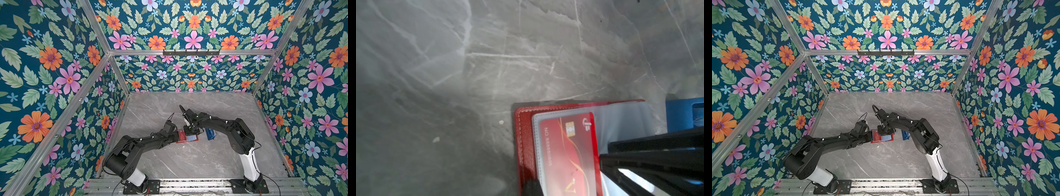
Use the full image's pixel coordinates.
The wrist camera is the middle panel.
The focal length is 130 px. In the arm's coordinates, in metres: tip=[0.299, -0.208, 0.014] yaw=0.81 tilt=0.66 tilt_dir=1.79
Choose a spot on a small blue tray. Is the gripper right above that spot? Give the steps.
Small blue tray: at (679, 116)
Where the gripper would land: (530, 184)
Error right in the image ≈ 0.215 m
Error up in the image ≈ 0.051 m
Image right, in the arm's axes = (cos(yaw), sin(yaw)) = (cos(0.81), sin(0.81)) = (0.689, 0.724)
Image up, in the arm's axes = (-sin(yaw), cos(yaw)) = (-0.724, 0.689)
Move = error right × image right + error up × image up = 0.215 × (0.689, 0.724) + 0.051 × (-0.724, 0.689) = (0.111, 0.191) m
Goal = tip + move = (0.299, -0.208) + (0.111, 0.191) = (0.410, -0.017) m
Distance to move = √(0.111² + 0.191²) = 0.221 m
Lined up (within 0.02 m)? 0.221 ≥ 0.02, so no
